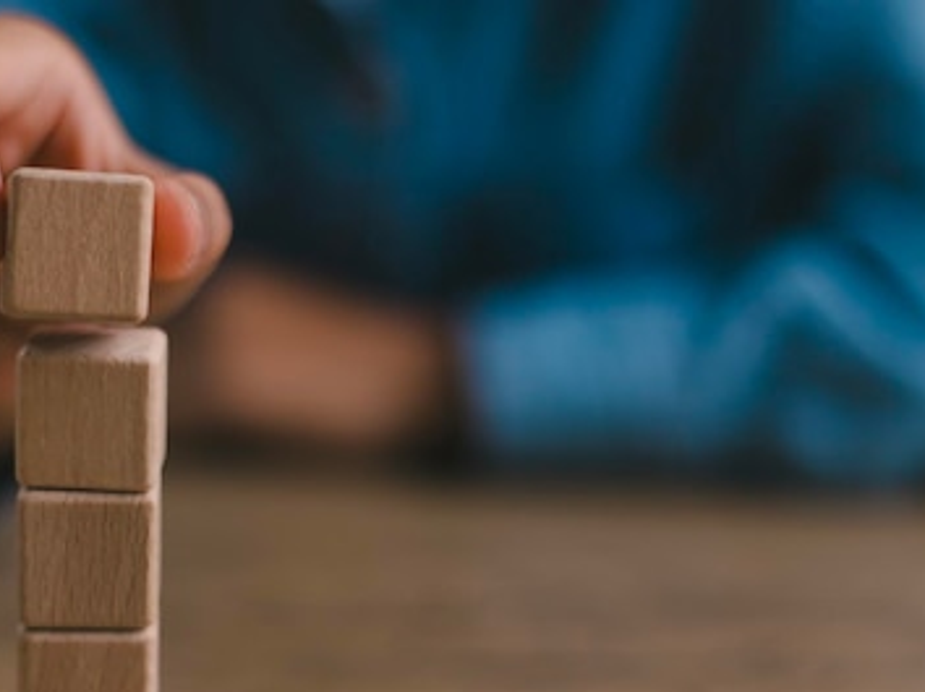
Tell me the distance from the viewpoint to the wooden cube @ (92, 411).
Around 58.1 cm.

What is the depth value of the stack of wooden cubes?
Close to 58.7 cm.

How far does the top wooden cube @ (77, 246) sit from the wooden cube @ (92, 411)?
Around 3.4 cm.

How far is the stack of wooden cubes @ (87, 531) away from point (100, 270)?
Around 5.5 cm, point to point.

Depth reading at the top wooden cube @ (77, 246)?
Roughly 57.1 cm from the viewpoint.

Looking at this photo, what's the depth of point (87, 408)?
It's about 58.2 cm away.

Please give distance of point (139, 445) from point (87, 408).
About 1.3 cm, straight-line.

